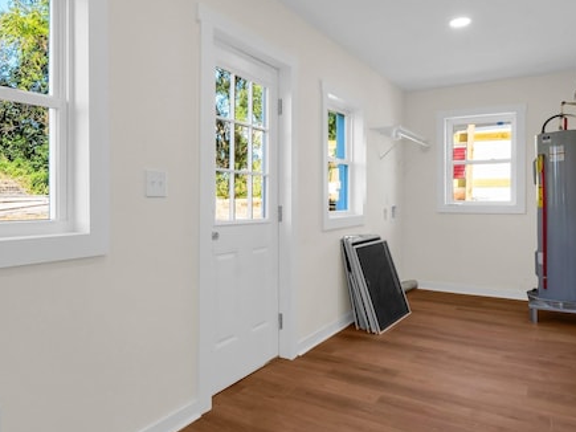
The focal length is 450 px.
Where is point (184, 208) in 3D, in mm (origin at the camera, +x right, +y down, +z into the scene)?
(-521, -39, 2259)

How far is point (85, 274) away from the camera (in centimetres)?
179

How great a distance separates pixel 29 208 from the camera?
172 cm

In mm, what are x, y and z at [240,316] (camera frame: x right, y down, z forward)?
(-303, 630, 2860)

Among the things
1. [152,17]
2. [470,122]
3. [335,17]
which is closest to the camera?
[152,17]

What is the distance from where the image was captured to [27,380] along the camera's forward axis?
1609mm

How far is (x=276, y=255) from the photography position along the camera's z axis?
3219mm

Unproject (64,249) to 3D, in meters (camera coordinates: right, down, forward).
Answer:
(-0.84, 0.13, 1.69)

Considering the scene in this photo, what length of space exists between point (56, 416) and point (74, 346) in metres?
0.26

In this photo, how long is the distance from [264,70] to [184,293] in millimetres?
1626

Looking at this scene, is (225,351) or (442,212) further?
(442,212)

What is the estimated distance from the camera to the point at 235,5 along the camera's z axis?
8.59 feet

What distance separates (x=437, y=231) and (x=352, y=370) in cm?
296

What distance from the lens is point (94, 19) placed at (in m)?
1.79

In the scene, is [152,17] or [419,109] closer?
[152,17]

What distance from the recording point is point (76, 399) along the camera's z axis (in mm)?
1776

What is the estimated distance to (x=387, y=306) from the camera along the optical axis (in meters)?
4.08

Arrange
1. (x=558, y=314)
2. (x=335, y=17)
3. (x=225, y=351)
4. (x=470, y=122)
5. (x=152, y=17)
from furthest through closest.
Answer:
(x=470, y=122) → (x=558, y=314) → (x=335, y=17) → (x=225, y=351) → (x=152, y=17)

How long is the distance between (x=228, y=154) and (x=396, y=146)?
10.2 ft

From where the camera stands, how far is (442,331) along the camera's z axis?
3857 mm

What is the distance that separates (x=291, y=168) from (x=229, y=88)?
2.42 feet

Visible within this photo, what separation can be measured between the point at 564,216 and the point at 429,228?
1739mm

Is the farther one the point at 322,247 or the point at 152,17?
the point at 322,247
